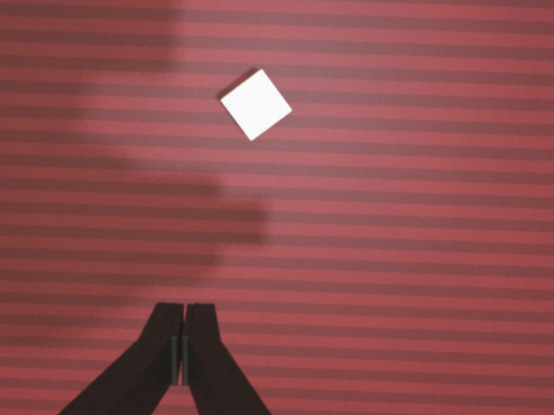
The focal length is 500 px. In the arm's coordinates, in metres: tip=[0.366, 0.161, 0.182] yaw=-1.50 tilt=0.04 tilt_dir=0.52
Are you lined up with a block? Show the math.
Block: at (256, 104)
Where the gripper would land: (210, 200)
Error right in the image ≈ 0.022 m
Error up in the image ≈ 0.054 m
Image right, in the arm's axes = (cos(yaw), sin(yaw)) = (cos(-1.50), sin(-1.50)) = (0.071, -0.997)
Image up, in the arm's axes = (-sin(yaw), cos(yaw)) = (0.997, 0.071)
Move = error right · image right + error up · image up = 0.022 · (0.071, -0.997) + 0.054 · (0.997, 0.071) = (0.055, -0.018) m
New position = tip + move = (0.366, 0.161) + (0.055, -0.018) = (0.421, 0.143) m
Length of the move = √(0.055² + (-0.018)²) = 0.058 m
Lined up (within 0.02 m)? 0.058 ≥ 0.02, so no
